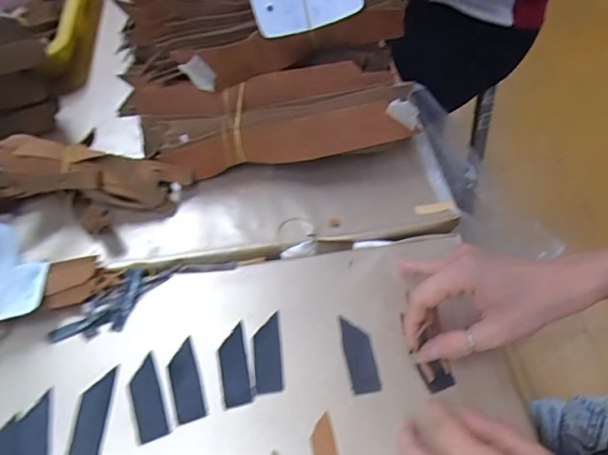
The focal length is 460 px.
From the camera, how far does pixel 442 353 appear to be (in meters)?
0.323

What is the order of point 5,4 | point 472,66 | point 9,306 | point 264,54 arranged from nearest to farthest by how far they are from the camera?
point 9,306 < point 264,54 < point 5,4 < point 472,66

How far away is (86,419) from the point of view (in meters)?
0.338

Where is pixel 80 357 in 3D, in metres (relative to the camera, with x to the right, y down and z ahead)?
(-0.172, 0.102, 0.367)

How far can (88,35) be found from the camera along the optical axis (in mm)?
646

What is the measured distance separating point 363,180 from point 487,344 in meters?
0.210

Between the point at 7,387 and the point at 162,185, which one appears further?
the point at 162,185

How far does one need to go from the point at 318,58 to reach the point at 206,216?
0.678ft

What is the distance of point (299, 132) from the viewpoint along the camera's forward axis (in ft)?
1.447

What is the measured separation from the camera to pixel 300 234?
1.406 ft

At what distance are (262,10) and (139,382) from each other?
1.174 feet

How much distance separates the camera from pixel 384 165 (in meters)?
0.471

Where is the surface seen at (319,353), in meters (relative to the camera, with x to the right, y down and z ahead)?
(0.013, 0.101, 0.359)

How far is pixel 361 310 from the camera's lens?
374 millimetres

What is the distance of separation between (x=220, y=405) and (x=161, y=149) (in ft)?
0.786

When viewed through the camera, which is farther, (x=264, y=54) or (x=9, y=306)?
(x=264, y=54)

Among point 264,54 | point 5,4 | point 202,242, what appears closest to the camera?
point 202,242

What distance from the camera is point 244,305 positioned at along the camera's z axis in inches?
15.20

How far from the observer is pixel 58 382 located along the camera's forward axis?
1.165 ft

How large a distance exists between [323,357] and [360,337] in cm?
3.3

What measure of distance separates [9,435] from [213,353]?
0.483 feet

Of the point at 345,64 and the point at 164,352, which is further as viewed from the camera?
the point at 345,64

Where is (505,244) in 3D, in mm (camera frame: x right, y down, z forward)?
(373, 32, 822)
